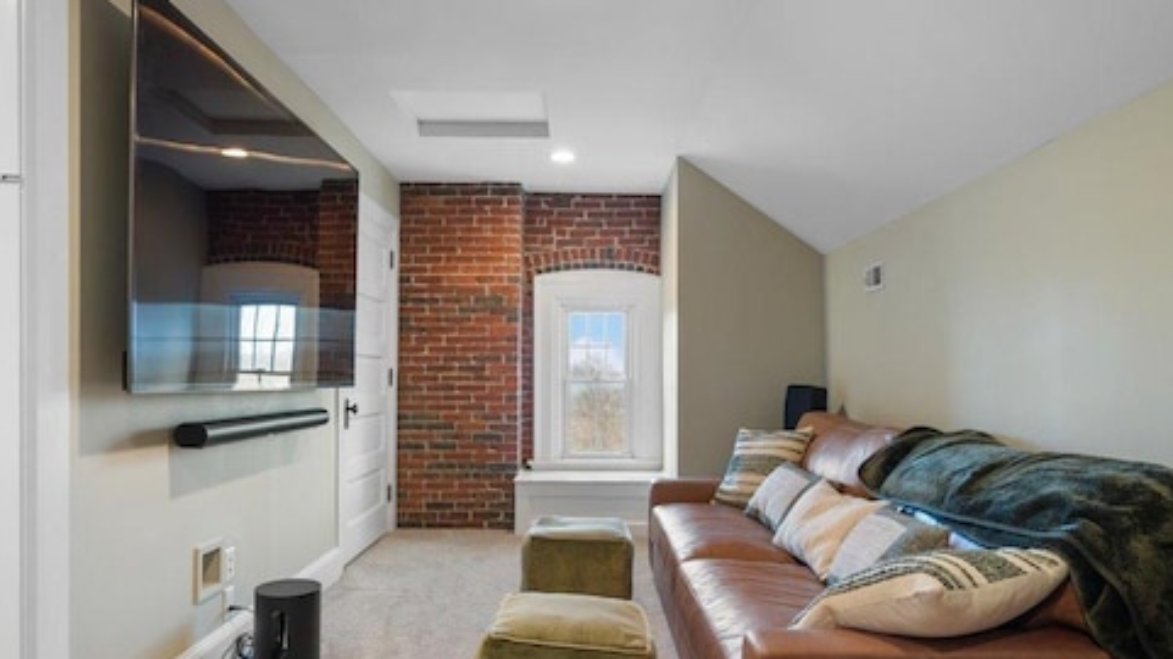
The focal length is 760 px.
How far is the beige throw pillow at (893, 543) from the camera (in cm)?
220.5
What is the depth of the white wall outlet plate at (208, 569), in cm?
268.4
